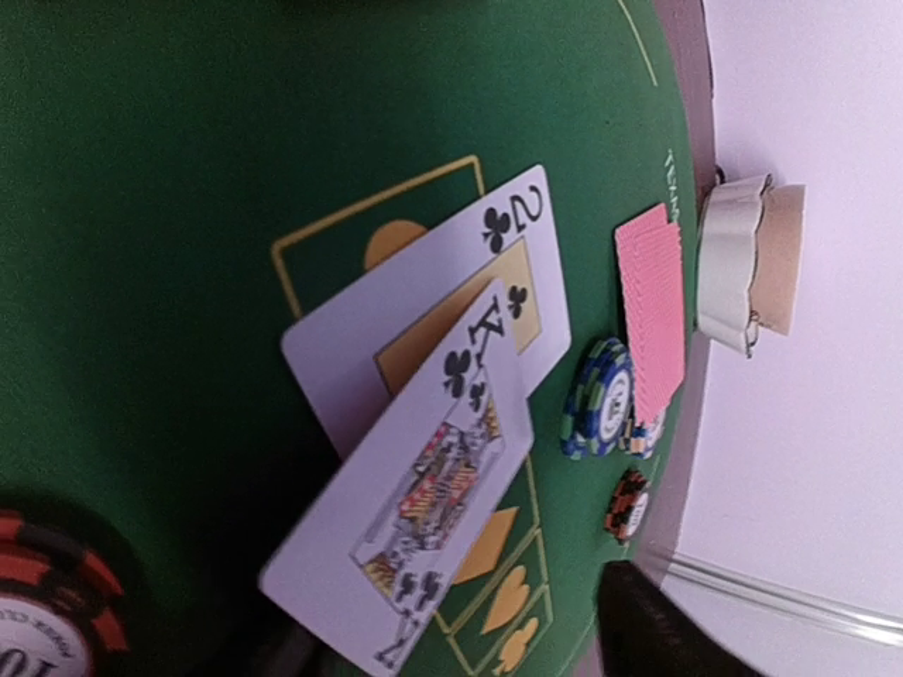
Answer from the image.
Question: State the up/down offset of the card at (x=368, y=564) from the gripper's pointing line in the gripper's own frame.
Answer: The card at (x=368, y=564) is 0.2 cm up.

Question: How far must I translate sideways so my jaws align with the card at (x=368, y=564)?
Answer: Looks like 2.1 cm to the left.

